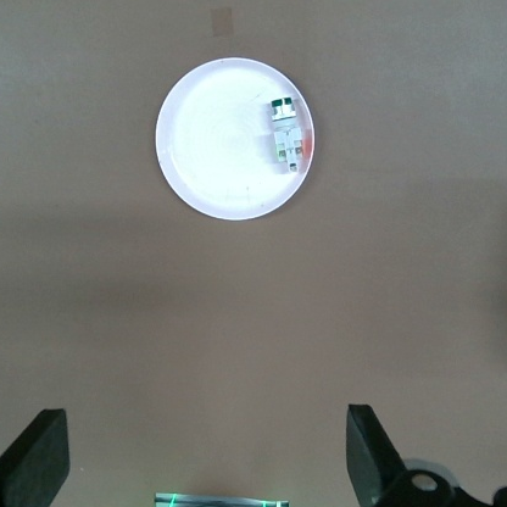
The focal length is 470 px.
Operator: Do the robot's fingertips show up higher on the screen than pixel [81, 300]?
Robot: no
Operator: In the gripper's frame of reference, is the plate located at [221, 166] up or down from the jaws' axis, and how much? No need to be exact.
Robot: up by 113 millimetres
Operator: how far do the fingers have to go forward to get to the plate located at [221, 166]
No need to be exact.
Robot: about 421 millimetres
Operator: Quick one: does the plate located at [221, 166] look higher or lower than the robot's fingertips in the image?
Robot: higher
